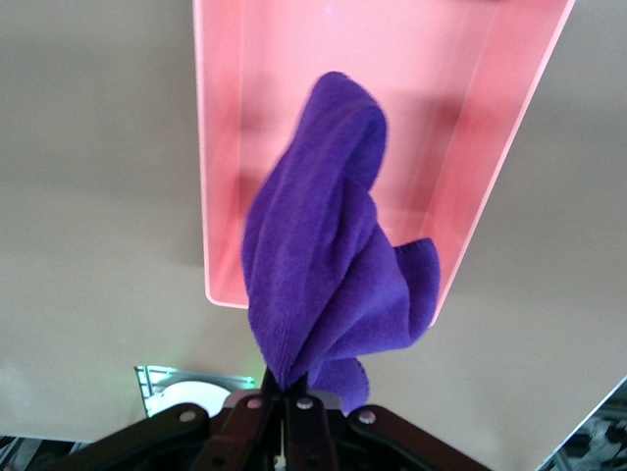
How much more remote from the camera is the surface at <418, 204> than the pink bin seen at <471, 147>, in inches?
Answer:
How much farther the surface at <418, 204> is than the pink bin seen at <471, 147> from the camera: 3.3 in.
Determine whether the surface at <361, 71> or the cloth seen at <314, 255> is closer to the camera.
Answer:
Comparing the surface at <361, 71> and the cloth seen at <314, 255>, the smaller distance from the camera belongs to the cloth seen at <314, 255>.
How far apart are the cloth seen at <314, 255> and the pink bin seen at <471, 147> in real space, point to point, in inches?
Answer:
The direct distance between the cloth seen at <314, 255> and the pink bin seen at <471, 147> works out to 10.7 in.
